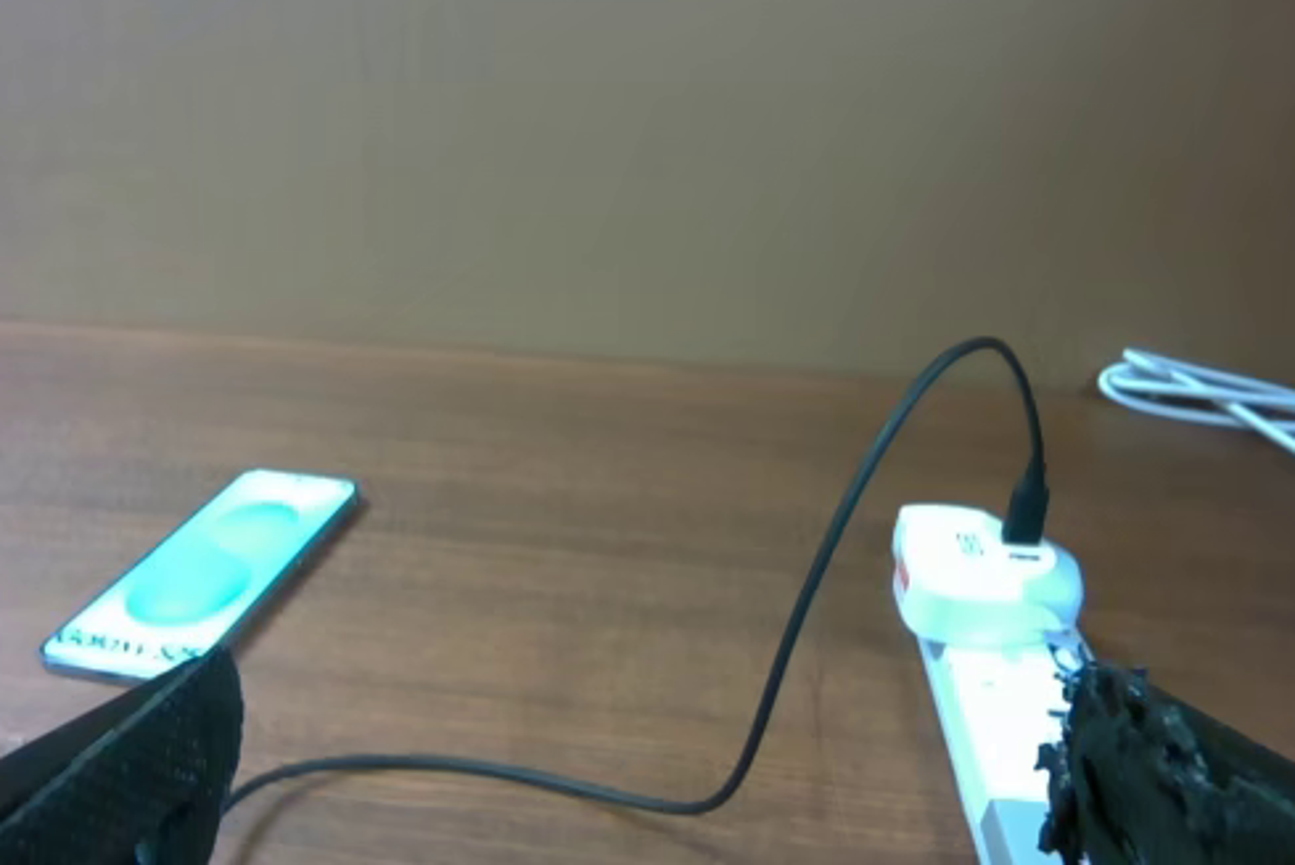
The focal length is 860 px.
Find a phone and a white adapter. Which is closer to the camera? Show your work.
Phone: pixel (191, 591), depth: about 36.9 cm
White adapter: pixel (989, 591), depth: about 33.1 cm
Compare the depths: 33.1 < 36.9
Closer: white adapter
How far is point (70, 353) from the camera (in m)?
0.595
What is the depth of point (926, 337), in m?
0.616
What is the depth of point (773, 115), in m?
0.556
